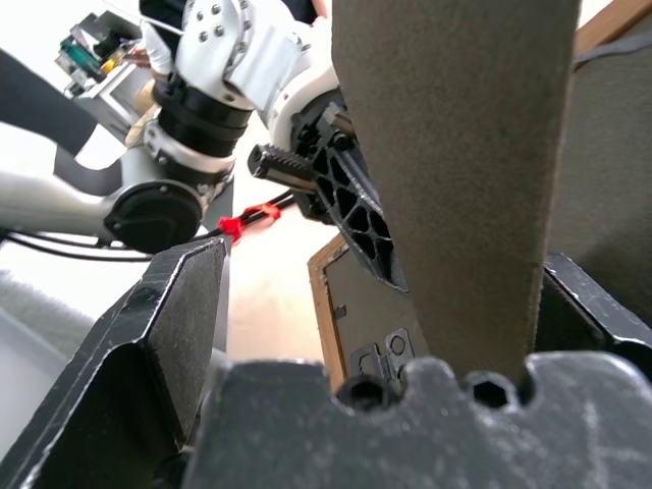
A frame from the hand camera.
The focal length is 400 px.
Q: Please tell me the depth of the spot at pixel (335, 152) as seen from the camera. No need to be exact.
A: 14 cm.
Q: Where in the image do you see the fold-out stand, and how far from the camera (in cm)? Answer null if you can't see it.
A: (459, 153), 6 cm
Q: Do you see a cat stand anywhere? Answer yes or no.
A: No.
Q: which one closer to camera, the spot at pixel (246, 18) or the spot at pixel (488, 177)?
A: The spot at pixel (488, 177).
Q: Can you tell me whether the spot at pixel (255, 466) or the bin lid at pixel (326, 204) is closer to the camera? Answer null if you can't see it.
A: null
